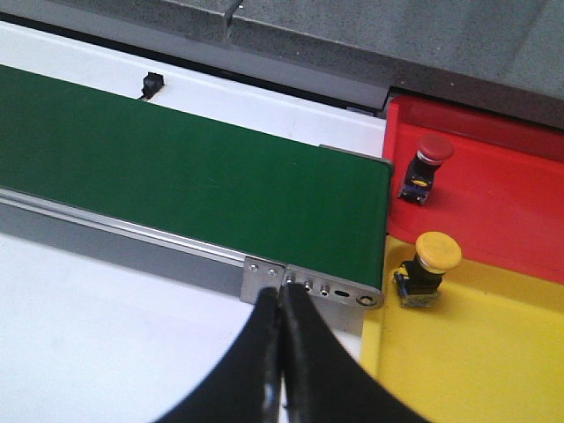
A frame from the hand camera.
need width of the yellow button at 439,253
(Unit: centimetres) Just about 3.6 cm.
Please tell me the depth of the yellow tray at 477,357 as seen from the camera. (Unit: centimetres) I'd estimate 38.2 cm.
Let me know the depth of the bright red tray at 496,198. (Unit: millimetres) Approximately 518 mm.
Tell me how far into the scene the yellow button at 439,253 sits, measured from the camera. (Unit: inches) Around 14.1 in.
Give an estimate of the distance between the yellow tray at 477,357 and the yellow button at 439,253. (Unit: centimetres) roughly 10.5 cm
